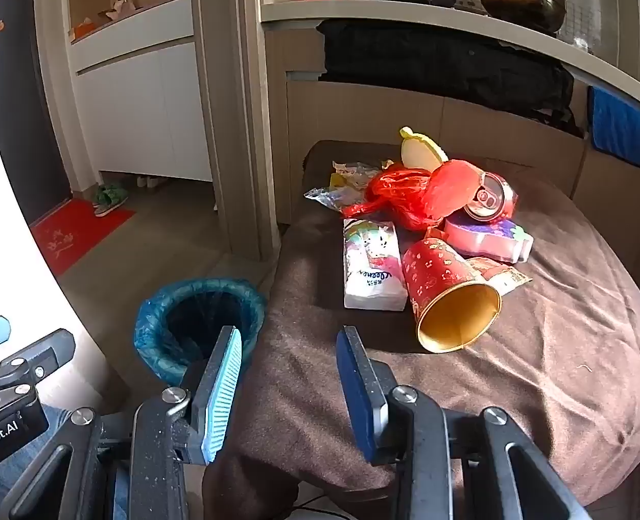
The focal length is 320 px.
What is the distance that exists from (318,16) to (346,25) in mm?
77

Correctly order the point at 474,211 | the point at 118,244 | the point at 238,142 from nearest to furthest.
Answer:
the point at 474,211
the point at 238,142
the point at 118,244

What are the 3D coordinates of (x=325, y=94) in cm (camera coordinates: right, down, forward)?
(2.3, -46.1, 79.0)

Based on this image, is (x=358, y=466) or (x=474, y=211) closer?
(x=358, y=466)

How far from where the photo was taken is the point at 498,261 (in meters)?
0.316

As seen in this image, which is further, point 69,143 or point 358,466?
point 69,143

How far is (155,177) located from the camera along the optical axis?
1.477 m

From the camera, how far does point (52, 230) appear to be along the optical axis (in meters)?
1.226

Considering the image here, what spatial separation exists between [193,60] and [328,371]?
1204 millimetres

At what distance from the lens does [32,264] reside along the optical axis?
0.352 meters

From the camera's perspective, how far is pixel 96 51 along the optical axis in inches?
39.03

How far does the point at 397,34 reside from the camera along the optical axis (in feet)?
2.002

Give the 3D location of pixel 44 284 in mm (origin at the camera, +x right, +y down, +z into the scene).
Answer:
(-466, 46, 381)

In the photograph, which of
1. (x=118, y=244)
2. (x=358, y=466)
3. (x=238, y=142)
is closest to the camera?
(x=358, y=466)

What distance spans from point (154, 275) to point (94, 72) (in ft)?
3.786

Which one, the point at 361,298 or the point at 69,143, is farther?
the point at 69,143

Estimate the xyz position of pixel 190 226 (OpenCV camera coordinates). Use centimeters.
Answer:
(-55.3, -14.6, 126.2)

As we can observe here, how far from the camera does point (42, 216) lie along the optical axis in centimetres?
131.0

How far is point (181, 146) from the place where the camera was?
1219mm

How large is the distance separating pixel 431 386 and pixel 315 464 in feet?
0.331

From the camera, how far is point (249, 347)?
0.493 metres

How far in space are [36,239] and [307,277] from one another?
1708mm

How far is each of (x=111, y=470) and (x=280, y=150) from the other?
3.219 feet
